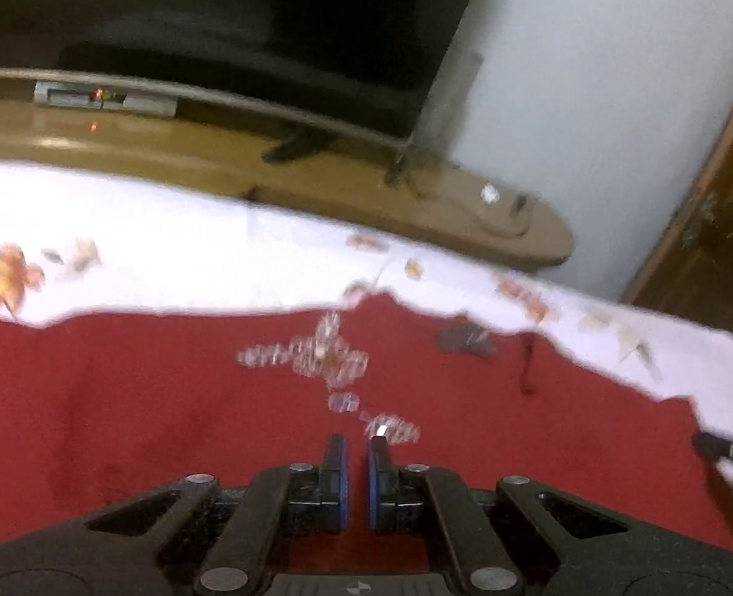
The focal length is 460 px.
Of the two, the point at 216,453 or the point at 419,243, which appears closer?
the point at 216,453

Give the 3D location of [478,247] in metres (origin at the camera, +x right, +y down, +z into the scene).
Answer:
(0.168, -0.078, 0.681)

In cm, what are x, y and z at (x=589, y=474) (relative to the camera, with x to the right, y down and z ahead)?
(11.9, 9.2, 21.1)

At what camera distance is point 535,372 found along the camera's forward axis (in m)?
0.266

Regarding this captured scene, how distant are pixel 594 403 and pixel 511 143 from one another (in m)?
0.903

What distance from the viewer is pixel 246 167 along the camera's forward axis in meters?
0.606

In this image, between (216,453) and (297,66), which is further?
(297,66)

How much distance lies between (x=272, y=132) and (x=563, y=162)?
0.747 metres

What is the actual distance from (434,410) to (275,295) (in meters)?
0.103

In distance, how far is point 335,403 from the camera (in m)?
0.195

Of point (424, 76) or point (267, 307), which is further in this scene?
point (424, 76)

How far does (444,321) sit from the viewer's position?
280 mm

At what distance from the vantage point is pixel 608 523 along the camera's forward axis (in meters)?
0.071

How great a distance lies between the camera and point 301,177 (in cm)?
63.5

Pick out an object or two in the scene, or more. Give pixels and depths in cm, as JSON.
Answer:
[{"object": "red garment", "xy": [113, 404], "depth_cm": 14.9}]

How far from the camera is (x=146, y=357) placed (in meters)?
0.174

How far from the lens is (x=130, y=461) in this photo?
0.439 feet

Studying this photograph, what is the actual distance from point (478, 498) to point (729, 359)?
0.654 meters
